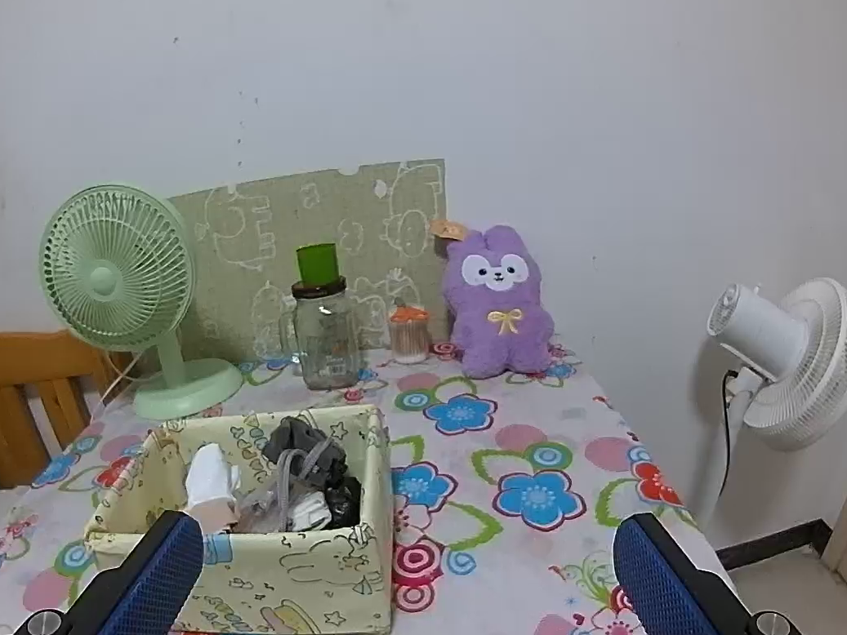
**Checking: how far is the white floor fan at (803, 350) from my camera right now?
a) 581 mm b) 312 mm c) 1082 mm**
a

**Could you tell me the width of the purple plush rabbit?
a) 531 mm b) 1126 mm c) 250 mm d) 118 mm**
d

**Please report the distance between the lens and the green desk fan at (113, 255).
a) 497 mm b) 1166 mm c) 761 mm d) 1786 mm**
a

